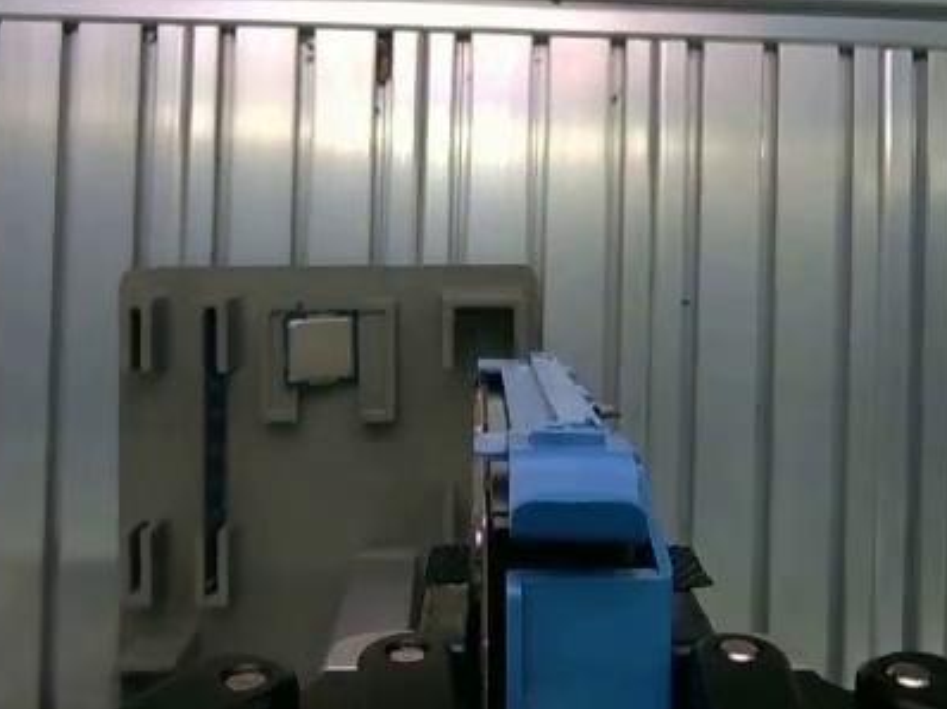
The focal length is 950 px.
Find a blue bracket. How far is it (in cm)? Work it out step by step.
Position in the image: (586, 619)
Opposite edges: (505, 578), (666, 563)
Span in the image = √((666 − 505)² + (578 − 563)²) = 162 px
Real span ≈ 2.1 cm
Distance = focal length × real span / span in the image = 950 × 2.1 / 162 = 12.3 cm
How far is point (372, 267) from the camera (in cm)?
47.2
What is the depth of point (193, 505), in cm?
46.4
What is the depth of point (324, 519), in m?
0.47
